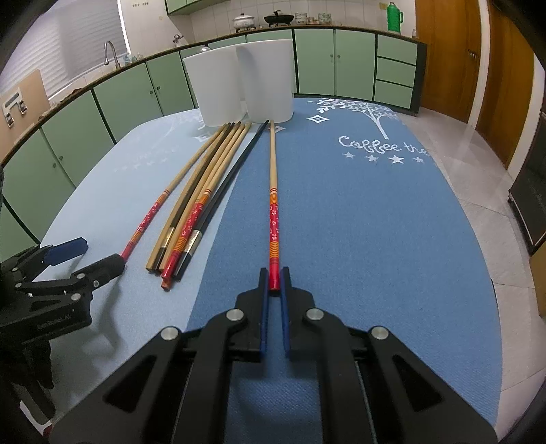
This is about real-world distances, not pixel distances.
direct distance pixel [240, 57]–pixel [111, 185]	9.9 inches
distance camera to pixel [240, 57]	7.9 inches
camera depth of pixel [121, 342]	4.0 inches
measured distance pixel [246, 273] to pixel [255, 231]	1.3 inches
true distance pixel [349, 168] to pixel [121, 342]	9.7 inches
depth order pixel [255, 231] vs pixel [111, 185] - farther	pixel [111, 185]
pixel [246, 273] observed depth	5.2 inches
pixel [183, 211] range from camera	6.8 inches
